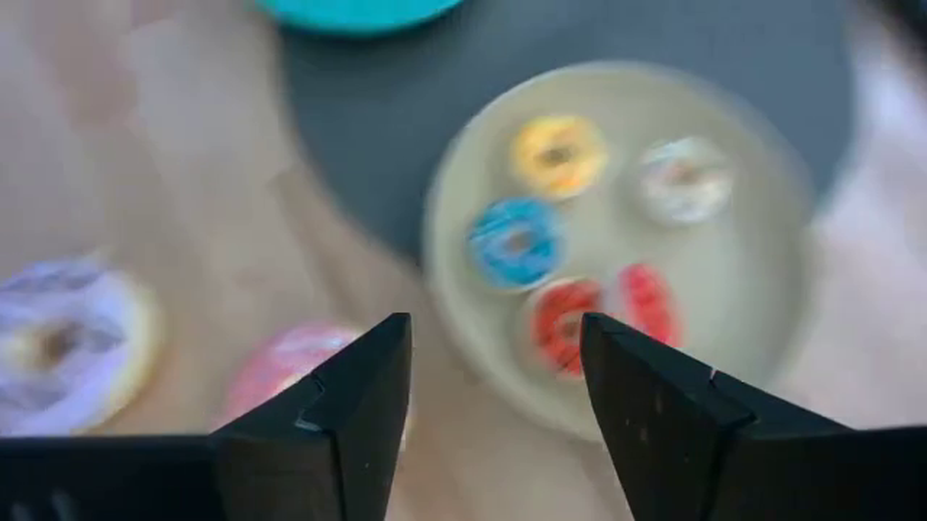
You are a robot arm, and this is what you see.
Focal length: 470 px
(1) How far are the tips of the gripper jaws from the beige plate at [768, 275]?
Solution: approx 211 millimeters
